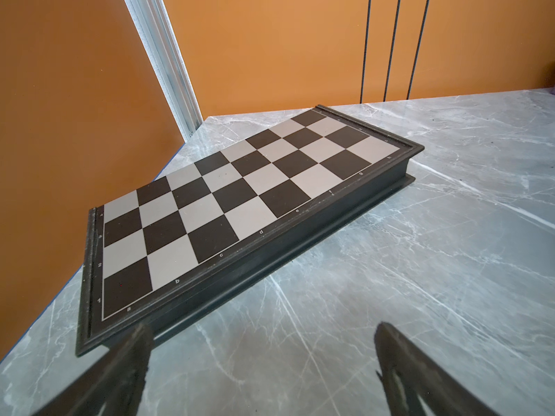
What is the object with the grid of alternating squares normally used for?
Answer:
Playing chess or checkers
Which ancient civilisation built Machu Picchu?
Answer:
The Inca
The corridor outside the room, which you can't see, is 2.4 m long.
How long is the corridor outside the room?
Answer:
The corridor outside the room is 2.4 m long.
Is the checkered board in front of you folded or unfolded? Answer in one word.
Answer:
Folded
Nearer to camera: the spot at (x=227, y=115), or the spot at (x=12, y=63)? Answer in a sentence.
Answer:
In the depth comparison of the spot at (x=227, y=115) and the spot at (x=12, y=63), the closer one is the spot at (x=12, y=63).
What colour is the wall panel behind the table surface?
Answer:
Orange-brown
